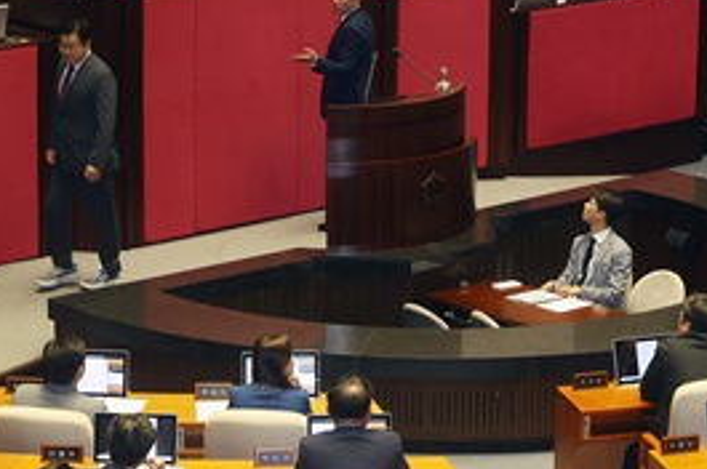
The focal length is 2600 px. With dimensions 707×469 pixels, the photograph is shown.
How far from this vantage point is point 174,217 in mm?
13587

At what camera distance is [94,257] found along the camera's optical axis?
13382 mm

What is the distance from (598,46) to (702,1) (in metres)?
0.85

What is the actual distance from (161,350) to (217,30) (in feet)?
7.64

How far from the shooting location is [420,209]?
13249 mm

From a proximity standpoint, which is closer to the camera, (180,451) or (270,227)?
(180,451)

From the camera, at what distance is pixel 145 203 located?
13.4 m

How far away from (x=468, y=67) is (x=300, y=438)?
5.34m

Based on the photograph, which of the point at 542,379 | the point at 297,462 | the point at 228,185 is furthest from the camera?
the point at 228,185

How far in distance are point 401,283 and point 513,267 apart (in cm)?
86

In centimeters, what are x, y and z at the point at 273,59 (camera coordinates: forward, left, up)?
(1372, 42, 92)

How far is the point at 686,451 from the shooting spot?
9823mm

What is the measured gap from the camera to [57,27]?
13.3 metres

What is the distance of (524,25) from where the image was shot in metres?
14.9

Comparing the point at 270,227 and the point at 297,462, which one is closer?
the point at 297,462

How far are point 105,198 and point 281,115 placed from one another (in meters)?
1.51

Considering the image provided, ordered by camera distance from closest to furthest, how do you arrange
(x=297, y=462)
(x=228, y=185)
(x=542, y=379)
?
(x=297, y=462)
(x=542, y=379)
(x=228, y=185)

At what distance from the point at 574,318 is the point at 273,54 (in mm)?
2494

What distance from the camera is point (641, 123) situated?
15.7 meters

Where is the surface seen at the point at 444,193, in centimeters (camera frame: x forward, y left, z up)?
(1335, -47, 21)

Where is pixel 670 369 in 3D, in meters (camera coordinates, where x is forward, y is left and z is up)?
(10.23, -1.26, -0.53)

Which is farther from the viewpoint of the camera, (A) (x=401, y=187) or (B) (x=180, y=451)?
(A) (x=401, y=187)

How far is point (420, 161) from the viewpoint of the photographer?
1324 cm
